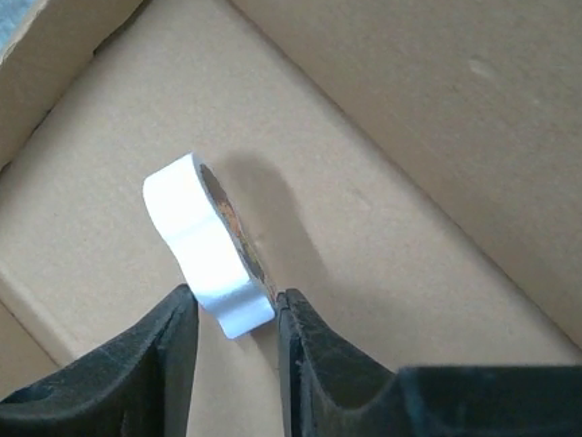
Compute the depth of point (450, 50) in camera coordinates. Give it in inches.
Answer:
3.7 inches
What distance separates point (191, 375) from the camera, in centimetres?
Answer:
13.6 centimetres
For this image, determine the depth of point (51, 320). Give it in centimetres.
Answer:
18.2 centimetres
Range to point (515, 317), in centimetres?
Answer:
15.1 centimetres
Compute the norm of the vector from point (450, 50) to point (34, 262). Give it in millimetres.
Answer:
153 millimetres
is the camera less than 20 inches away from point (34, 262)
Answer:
yep
